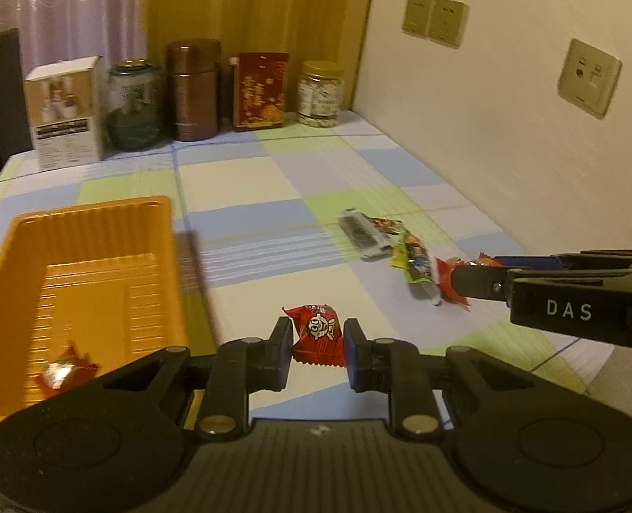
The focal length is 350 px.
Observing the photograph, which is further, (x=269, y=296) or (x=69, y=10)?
(x=69, y=10)

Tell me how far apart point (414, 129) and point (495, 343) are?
1.605ft

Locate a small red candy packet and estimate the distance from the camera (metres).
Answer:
(317,336), 0.147 metres

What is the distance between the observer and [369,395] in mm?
293

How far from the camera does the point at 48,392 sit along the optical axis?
214 millimetres

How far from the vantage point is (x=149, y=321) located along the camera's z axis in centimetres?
32.0

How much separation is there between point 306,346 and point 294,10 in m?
0.748

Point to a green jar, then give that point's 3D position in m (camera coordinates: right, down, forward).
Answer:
(134, 105), at (-0.332, -0.270, 0.527)

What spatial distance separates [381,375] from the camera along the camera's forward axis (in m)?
0.099

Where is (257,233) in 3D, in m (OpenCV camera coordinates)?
(-0.076, -0.030, 0.444)

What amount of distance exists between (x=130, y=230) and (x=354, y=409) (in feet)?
1.029

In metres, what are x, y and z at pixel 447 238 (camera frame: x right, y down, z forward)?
(0.193, -0.025, 0.485)

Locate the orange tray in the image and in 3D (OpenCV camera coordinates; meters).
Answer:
(97, 221), at (-0.256, -0.038, 0.348)

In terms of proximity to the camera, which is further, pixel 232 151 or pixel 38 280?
pixel 232 151

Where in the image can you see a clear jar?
(322, 94)

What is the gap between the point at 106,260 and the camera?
36.9cm

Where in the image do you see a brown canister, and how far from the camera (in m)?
(194,89), 0.569 m

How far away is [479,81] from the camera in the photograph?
49.0 centimetres

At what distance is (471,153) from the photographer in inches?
21.76

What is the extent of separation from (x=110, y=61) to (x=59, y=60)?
258 millimetres

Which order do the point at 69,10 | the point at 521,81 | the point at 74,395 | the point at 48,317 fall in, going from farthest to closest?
the point at 69,10 > the point at 521,81 > the point at 48,317 > the point at 74,395

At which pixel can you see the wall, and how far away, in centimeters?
[538,133], 42.0 centimeters

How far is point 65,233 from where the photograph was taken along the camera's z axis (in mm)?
334
